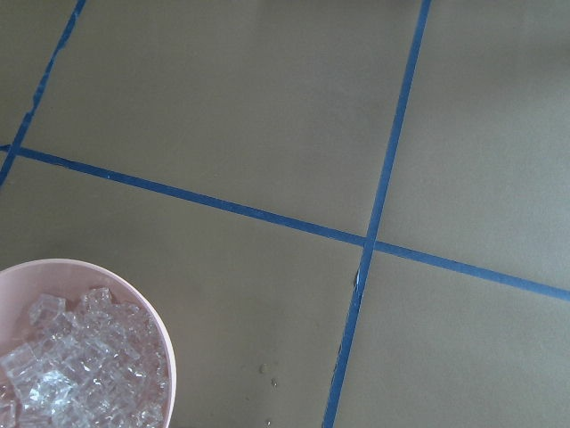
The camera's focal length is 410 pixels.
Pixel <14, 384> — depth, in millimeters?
351 millimetres
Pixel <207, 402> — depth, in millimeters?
397 millimetres
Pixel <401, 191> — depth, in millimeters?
444 millimetres
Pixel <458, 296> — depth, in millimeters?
420 millimetres
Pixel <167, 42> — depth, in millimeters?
485 millimetres
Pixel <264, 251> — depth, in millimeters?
430 millimetres
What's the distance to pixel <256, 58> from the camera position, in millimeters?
480 millimetres
